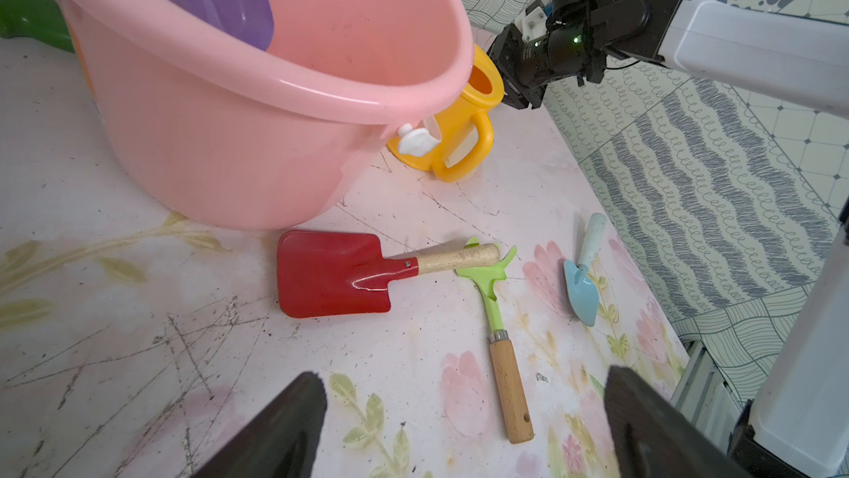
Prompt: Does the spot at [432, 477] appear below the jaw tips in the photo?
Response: yes

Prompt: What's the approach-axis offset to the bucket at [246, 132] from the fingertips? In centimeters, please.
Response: 8.4 centimeters

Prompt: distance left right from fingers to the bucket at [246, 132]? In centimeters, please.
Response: 9.9 centimeters left

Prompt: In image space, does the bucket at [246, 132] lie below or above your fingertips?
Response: above

